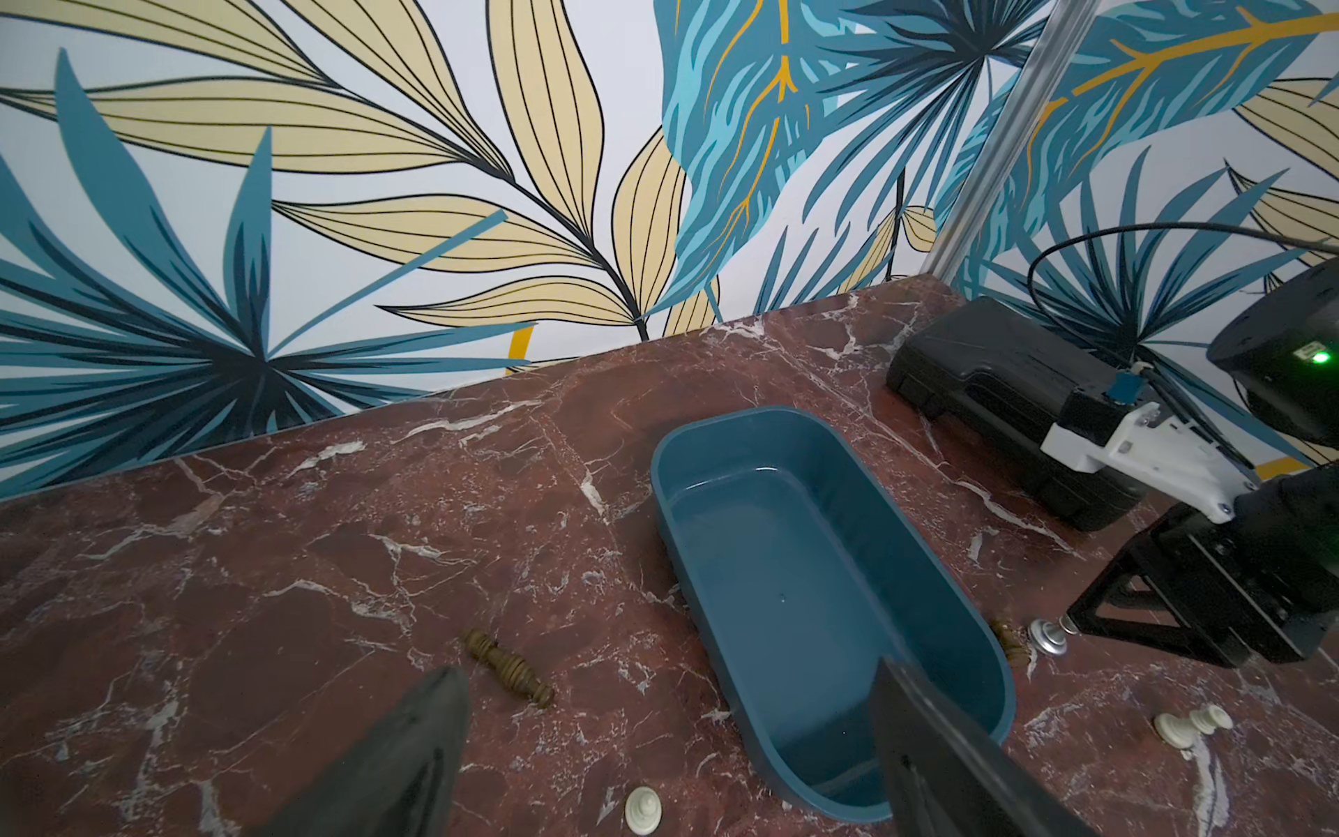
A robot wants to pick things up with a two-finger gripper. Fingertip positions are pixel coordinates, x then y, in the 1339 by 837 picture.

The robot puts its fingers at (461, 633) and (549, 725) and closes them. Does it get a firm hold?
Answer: Yes

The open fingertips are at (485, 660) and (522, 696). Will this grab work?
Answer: No

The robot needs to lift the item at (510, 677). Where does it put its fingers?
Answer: [[487, 700], [529, 643]]

